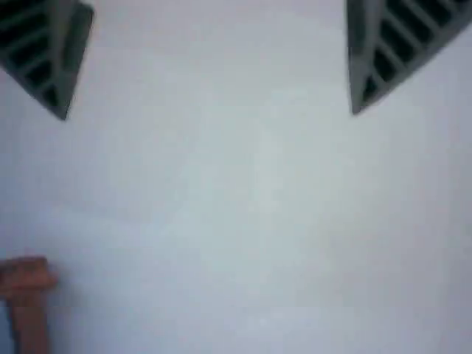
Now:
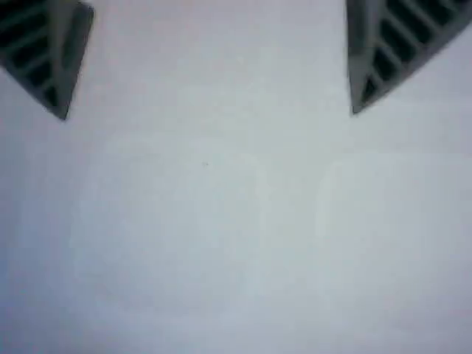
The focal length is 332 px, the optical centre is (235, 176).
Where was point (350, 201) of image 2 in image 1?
[372, 259]
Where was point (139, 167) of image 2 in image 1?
[160, 203]
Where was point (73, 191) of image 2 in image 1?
[90, 223]
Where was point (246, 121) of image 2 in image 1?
[269, 166]
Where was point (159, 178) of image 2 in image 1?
[178, 216]
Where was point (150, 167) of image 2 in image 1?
[171, 204]
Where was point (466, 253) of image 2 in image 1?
out of view
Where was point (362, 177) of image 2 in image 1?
[383, 232]
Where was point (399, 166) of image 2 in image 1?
[420, 224]
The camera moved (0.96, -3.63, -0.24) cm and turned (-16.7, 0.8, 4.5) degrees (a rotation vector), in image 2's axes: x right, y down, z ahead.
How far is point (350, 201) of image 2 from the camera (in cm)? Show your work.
In image 1: (372, 259)
Lens distortion: small
Corrected for the turn = (372, 259) rotated by (16.7, -0.8, -4.5) degrees = (365, 150)
Parallax in y = 150 - 201 = -51 px
Pixels from centre = 150 - 176 = -26 px
Depth = (focal length · move down - pixels from centre · move ahead) / parallax = (332 · (-3.63) - (-26) · (-0.24)) / (-51) = (-1205.16 - 6.24) / (-51) = -1211.4 / (-51) = 23.8 cm
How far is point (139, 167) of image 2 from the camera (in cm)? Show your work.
In image 1: (160, 203)
Lens distortion: small
Corrected for the turn = (160, 203) rotated by (16.7, -0.8, -4.5) degrees = (152, 111)
Parallax in y = 111 - 167 = -56 px
Pixels from centre = 111 - 176 = -65 px
Depth = (focal length · move down - pixels from centre · move ahead) / parallax = (332 · (-3.63) - (-65) · (-0.24)) / (-56) = (-1205.16 - 15.6) / (-56) = -1220.76 / (-56) = 21.8 cm
